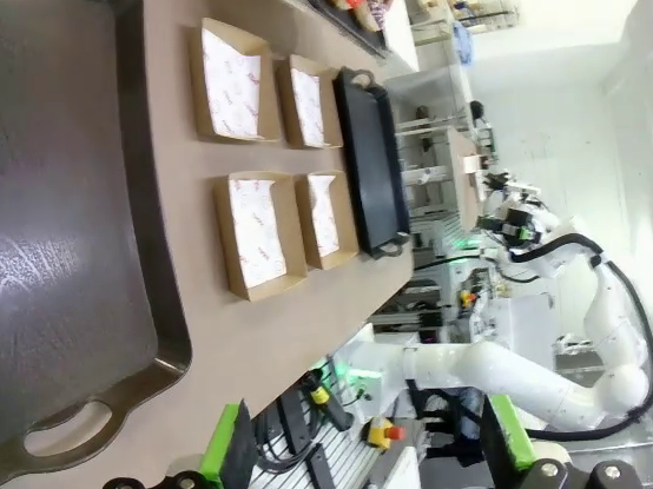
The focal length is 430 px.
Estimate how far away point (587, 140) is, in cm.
395.0
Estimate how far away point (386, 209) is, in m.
0.97
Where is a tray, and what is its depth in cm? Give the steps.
Position in the image: (370, 147)
Opposite edges: (358, 71), (387, 255)
Span in the image = sqrt((387 - 358)**2 + (255 - 71)**2) = 186 px
Actual span ~ 41.2 cm
Depth = focal length * actual span / span in the image = 430 * 41.2 / 186 = 95.2 cm
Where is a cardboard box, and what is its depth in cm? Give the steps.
Position in the image: (284, 186)
Opposite edges: (251, 171), (270, 294)
Span in the image = sqrt((270 - 251)**2 + (294 - 171)**2) = 124 px
Actual span ~ 15.5 cm
Depth = focal length * actual span / span in the image = 430 * 15.5 / 124 = 53.8 cm
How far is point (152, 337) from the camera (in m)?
0.35
